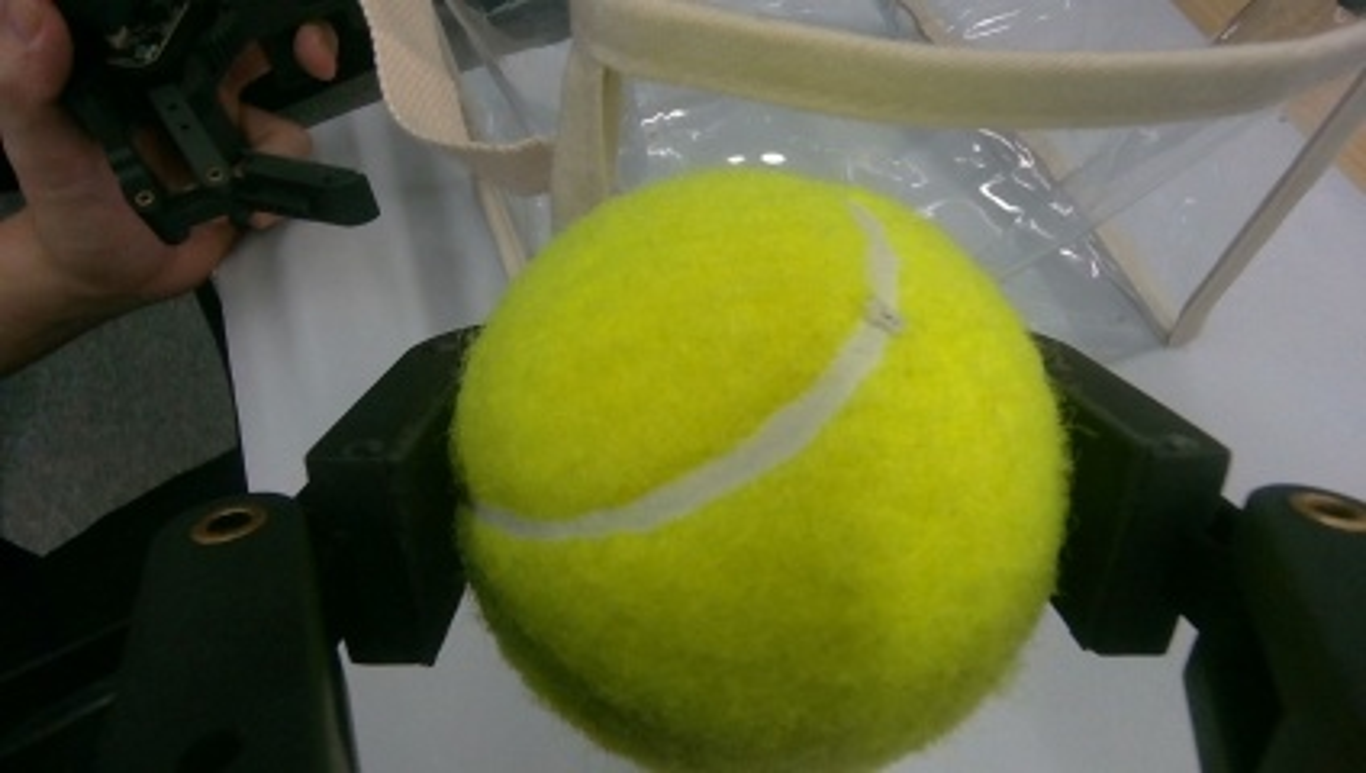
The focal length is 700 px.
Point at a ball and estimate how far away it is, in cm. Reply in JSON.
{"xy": [761, 442], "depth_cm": 6.3}
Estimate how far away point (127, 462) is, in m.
1.072
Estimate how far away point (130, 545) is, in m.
0.392
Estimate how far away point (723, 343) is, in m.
0.065
